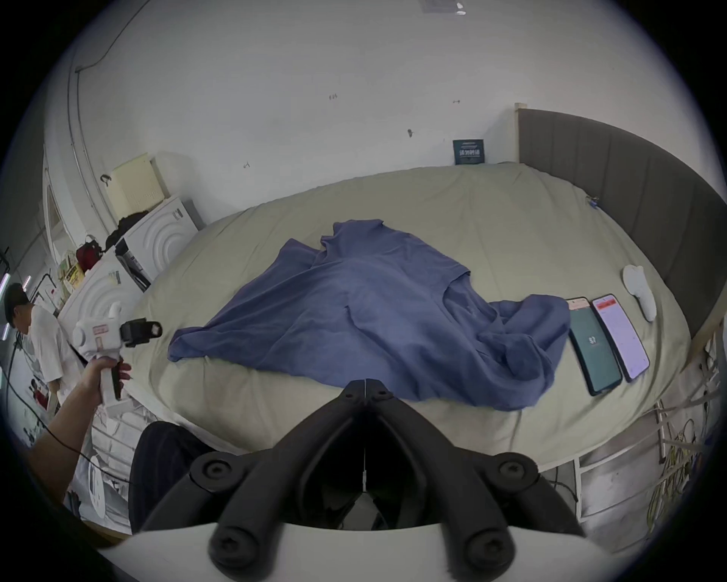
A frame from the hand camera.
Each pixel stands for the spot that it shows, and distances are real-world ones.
pixel (393,140)–pixel (412,243) distance ... 0.85 metres.
pixel (510,445) depth ... 0.16 metres.
distance from camera to pixel (490,413) ... 0.20 metres.
pixel (412,243) distance to camera ... 0.43 metres.
far object pixel (450,350) vs pixel (243,187) ... Pixel (243,187).
